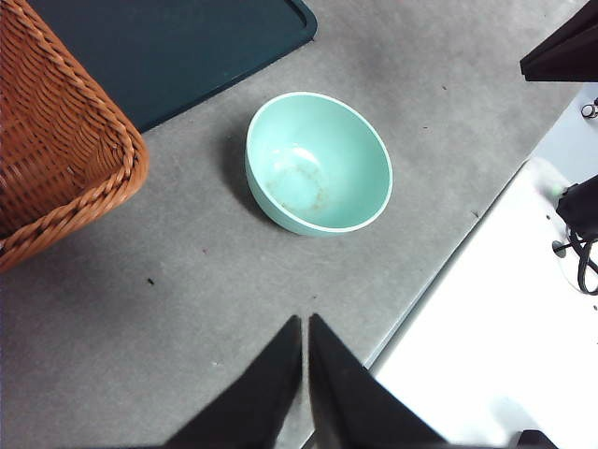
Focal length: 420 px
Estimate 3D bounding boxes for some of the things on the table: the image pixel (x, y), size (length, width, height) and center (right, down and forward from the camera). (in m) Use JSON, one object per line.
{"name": "mint green bowl", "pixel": [315, 166], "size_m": [0.121, 0.118, 0.049], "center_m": [0.011, -0.042, 0.352]}

